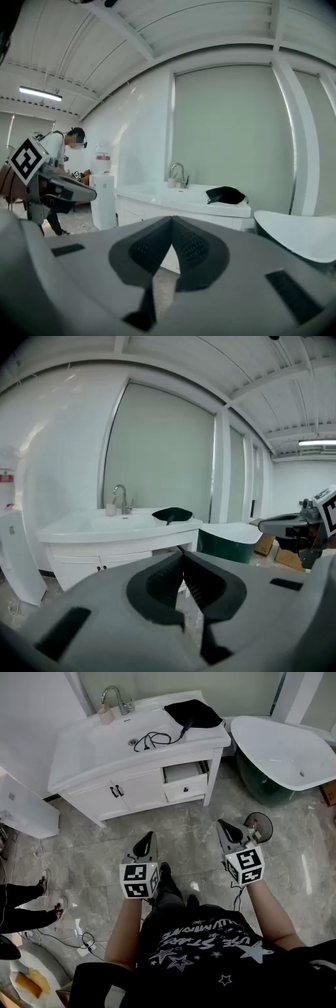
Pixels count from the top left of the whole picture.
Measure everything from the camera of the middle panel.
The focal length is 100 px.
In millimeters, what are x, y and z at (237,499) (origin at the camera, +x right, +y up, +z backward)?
(1405, 101, -1732)

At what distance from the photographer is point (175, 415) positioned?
1110 mm

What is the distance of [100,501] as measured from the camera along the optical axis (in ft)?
2.87

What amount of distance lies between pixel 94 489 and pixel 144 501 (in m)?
0.51

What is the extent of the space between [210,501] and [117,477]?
51.50 inches

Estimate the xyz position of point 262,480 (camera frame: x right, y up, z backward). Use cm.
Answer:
(249.7, 65.4, -193.0)

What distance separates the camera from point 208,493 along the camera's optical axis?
1.44 meters

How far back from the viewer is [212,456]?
4.637ft

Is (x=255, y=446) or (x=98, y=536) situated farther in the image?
(x=255, y=446)

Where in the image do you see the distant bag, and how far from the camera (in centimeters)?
(171, 514), 81.2 centimeters

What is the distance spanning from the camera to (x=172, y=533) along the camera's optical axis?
0.58 meters

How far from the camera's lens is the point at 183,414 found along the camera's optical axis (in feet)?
3.77

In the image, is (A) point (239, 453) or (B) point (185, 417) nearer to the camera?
(B) point (185, 417)

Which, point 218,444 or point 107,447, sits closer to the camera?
point 107,447

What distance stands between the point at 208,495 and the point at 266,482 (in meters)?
2.32

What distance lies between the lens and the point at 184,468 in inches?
48.95

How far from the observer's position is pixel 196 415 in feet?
4.04

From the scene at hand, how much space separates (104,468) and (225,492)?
5.317ft
